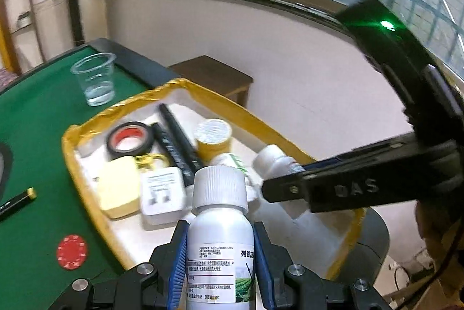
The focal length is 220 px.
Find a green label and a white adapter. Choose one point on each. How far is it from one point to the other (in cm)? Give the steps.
Green label: at (244, 285), depth ≈ 8.7 cm
White adapter: at (161, 198), depth ≈ 19.1 cm
Offset in the image plane ≈ 6.6 cm
Depth offset = 19.1 - 8.7 = 10.4 cm
Straight-line distance = sqrt(offset in the image plane^2 + depth offset^2) = sqrt(6.6^2 + 10.4^2) = 12.3 cm
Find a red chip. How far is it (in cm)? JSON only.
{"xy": [72, 252], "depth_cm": 17.6}
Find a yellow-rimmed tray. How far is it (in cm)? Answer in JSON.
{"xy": [70, 140], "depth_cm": 21.9}
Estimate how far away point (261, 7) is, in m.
0.750
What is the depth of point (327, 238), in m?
0.191
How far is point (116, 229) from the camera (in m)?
0.194
